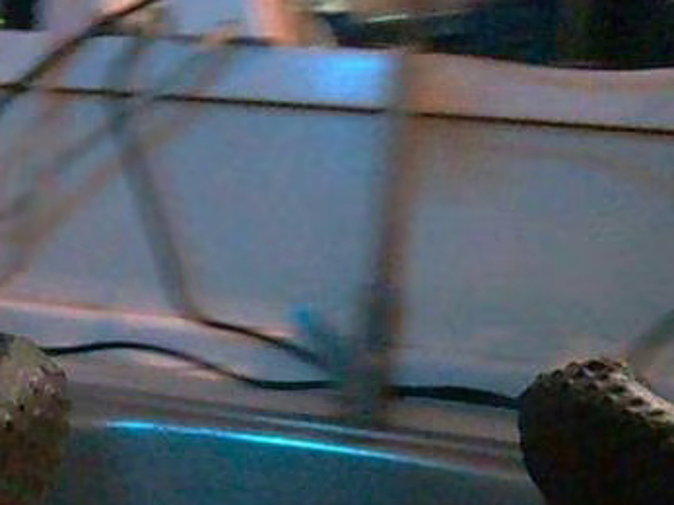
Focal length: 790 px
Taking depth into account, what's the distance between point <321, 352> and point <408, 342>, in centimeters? 6.1 cm
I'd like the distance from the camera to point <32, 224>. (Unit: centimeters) 55.0 cm
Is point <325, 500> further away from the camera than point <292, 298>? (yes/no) no
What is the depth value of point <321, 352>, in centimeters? 53.9 cm
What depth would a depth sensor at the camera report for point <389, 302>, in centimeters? 50.4 cm
